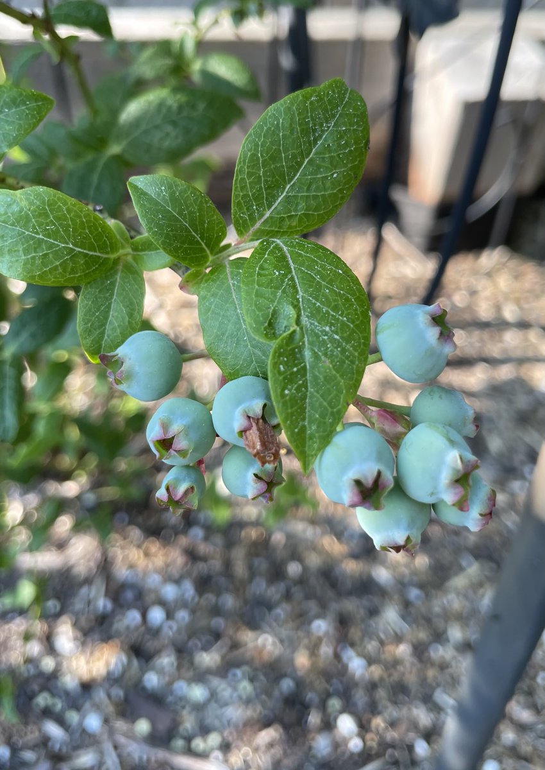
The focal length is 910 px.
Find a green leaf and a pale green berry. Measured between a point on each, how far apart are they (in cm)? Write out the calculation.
Green leaf: pixel (309, 337), depth ≈ 13.7 cm
Pale green berry: pixel (356, 467), depth ≈ 13.7 cm
Difference in the image plane ≈ 2.1 cm
Depth difference = 13.7 - 13.7 = 0.0 cm
Distance = √(difference in the image plane² + depth difference²) = √(2.1² + 0.0²) = 2.1 cm
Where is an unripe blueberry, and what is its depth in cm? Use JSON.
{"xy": [436, 465], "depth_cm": 13.9}
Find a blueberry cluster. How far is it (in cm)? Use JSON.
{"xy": [349, 450], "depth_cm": 13.7}
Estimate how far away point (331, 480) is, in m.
0.138
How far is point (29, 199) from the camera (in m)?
0.159
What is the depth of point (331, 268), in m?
0.146
